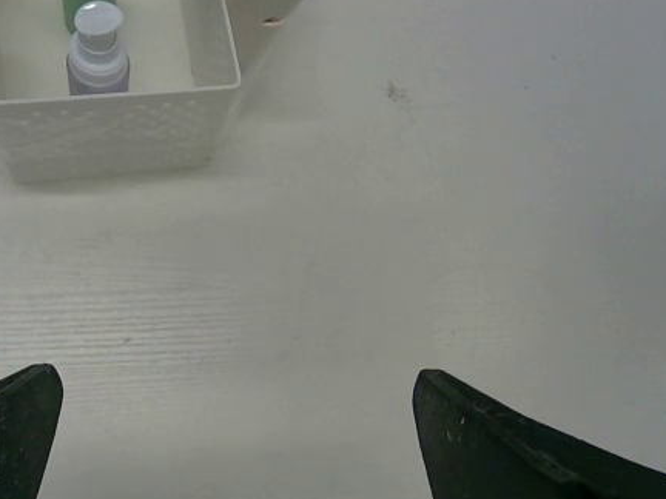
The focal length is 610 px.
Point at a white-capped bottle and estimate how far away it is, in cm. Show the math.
Pixel: (99, 68)
Endpoints: (71, 48), (124, 48)
Size in pixels = 124 - 71 = 53 px
Real size ≈ 2.4 cm
Distance from the camera = focal length * real size / size in pixels = 610 * 2.4 / 53 = 27.6 cm
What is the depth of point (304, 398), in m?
0.37
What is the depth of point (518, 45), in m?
0.45
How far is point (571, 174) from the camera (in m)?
0.44
